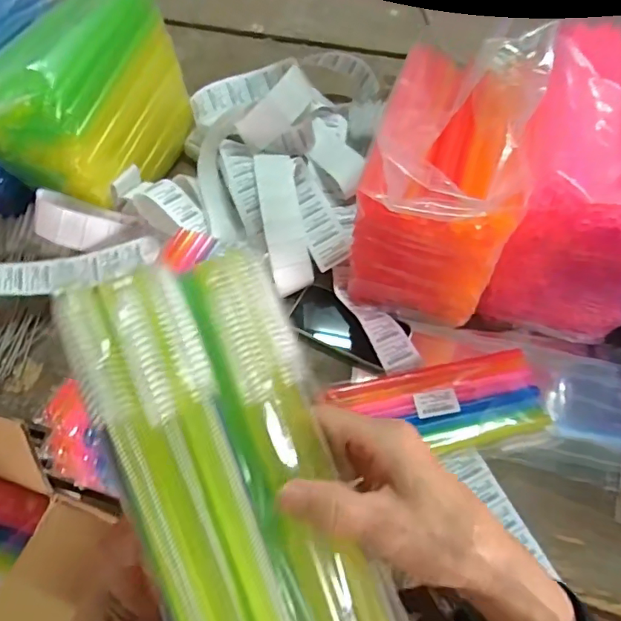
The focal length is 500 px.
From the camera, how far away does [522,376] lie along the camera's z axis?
606 millimetres

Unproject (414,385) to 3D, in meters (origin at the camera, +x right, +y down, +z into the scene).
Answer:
(0.127, 0.092, 0.609)

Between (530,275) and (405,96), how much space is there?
24.8 centimetres

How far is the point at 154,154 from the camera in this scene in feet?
2.56

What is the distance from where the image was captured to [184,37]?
1.02 meters

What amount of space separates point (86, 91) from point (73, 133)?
2.17 inches

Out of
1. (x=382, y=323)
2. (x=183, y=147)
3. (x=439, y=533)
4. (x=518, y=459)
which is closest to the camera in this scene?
(x=439, y=533)

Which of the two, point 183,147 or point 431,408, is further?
point 183,147

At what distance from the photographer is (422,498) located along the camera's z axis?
236 millimetres

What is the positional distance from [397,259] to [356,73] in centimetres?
46.4

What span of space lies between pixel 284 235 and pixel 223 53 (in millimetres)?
588

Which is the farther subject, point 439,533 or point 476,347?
point 476,347

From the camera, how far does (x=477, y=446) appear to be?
1.923 ft

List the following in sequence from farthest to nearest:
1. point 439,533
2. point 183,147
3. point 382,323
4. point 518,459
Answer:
point 183,147, point 382,323, point 518,459, point 439,533

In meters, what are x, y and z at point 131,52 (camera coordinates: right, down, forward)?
(-0.245, -0.353, 0.687)

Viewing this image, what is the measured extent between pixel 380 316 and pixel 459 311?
101 millimetres

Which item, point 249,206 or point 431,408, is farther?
point 249,206

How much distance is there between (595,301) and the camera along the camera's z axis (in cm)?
55.8

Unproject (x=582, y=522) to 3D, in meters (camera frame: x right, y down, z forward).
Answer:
(0.291, 0.227, 0.537)

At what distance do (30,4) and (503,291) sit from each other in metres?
0.74

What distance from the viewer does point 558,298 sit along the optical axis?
0.57 metres

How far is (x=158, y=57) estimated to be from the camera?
73.4 centimetres

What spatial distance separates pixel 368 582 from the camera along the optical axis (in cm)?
25.0
